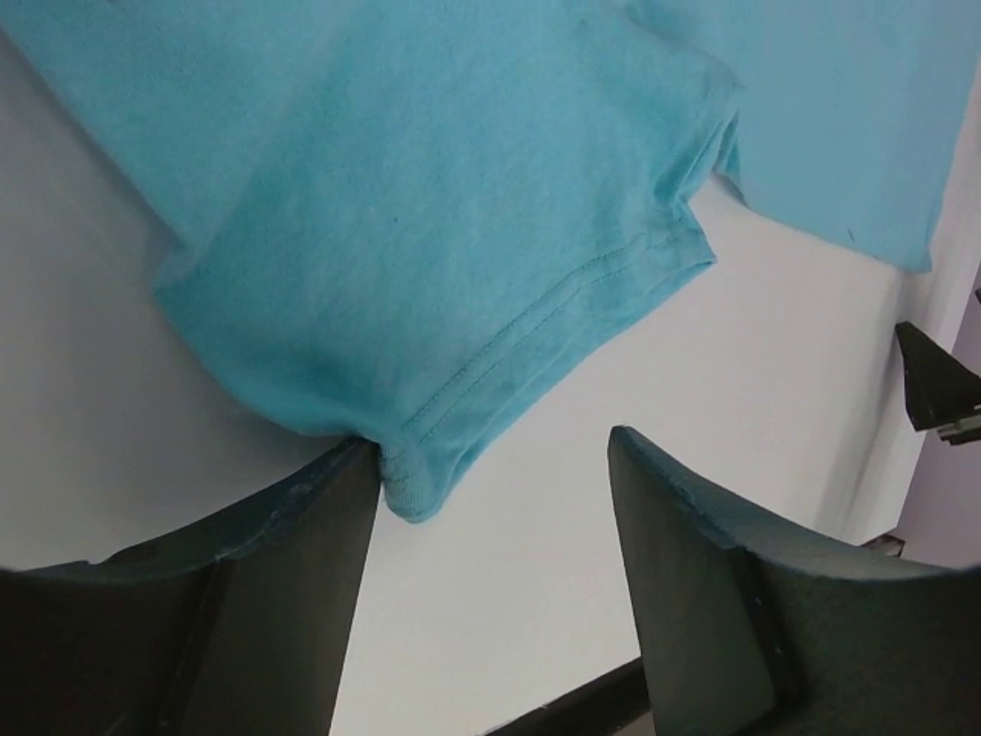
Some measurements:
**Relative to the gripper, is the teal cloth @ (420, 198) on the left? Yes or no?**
yes

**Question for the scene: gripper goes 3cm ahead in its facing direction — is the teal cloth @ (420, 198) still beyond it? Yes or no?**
yes

